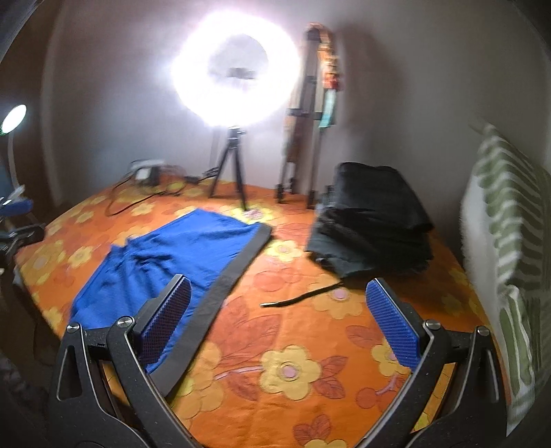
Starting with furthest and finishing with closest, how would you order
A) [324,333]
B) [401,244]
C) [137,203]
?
1. [137,203]
2. [401,244]
3. [324,333]

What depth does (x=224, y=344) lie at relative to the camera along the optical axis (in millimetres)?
223

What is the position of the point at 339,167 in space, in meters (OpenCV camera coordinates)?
(0.154, -0.126, 0.499)

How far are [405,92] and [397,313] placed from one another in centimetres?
61.4

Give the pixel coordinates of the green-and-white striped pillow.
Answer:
(510, 262)

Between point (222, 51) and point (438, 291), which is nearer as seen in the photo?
point (438, 291)

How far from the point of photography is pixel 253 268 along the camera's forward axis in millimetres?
353

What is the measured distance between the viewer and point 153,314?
0.069 meters

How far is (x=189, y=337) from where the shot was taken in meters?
0.216

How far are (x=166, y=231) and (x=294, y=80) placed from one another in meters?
0.463

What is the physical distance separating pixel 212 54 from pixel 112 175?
0.754m

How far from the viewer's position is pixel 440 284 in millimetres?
341

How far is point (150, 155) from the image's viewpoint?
70.4cm

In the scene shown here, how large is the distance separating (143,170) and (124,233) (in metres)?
0.336

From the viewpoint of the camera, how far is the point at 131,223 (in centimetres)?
42.1

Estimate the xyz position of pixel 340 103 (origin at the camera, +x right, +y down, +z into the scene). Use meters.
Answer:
(0.174, -0.316, 0.505)

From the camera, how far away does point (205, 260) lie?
346mm

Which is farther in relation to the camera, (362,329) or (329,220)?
(329,220)
